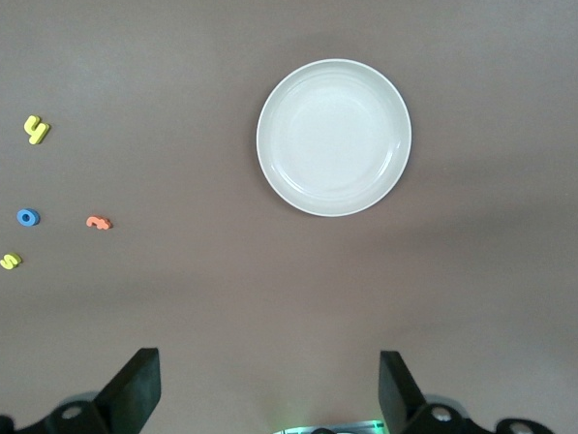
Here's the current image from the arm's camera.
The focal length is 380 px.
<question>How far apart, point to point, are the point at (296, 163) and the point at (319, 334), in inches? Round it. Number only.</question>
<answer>11</answer>
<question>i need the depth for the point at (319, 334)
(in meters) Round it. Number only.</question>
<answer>0.59</answer>
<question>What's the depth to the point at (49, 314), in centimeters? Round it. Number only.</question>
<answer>59</answer>
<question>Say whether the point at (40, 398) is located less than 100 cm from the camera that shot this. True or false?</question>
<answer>True.</answer>
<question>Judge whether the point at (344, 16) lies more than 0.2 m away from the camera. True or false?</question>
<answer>True.</answer>
